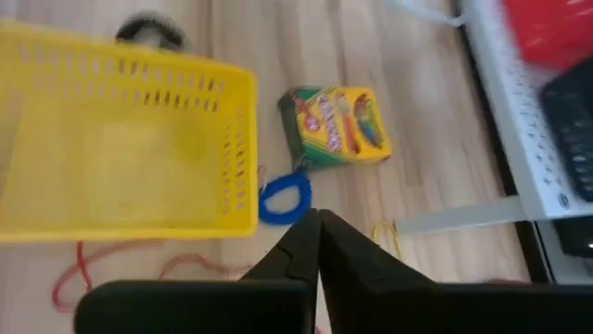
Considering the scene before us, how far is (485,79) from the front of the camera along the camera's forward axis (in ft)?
0.709

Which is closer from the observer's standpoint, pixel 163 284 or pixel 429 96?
pixel 163 284

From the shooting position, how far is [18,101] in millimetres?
196

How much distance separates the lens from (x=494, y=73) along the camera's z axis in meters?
0.211

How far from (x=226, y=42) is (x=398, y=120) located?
0.208 metres

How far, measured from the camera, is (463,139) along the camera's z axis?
397 millimetres

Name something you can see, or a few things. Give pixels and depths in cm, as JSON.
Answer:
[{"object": "green-and-yellow crayon box", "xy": [335, 125], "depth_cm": 27.1}]

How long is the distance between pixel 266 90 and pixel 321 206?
0.119 m

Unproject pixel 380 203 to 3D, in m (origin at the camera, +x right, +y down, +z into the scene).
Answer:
(0.087, 0.033, 0.306)

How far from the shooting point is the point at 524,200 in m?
0.194

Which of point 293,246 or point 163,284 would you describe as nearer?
point 163,284

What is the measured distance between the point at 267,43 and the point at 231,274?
21.8 cm

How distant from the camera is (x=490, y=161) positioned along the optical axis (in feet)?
1.347

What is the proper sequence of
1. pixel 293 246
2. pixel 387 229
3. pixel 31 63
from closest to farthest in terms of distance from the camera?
pixel 293 246 < pixel 31 63 < pixel 387 229

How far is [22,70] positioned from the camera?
0.191 m

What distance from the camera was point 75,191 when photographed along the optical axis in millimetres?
196

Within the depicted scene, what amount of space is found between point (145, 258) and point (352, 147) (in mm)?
188

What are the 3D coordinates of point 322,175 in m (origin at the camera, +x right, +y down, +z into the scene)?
(0.026, 0.005, 0.284)
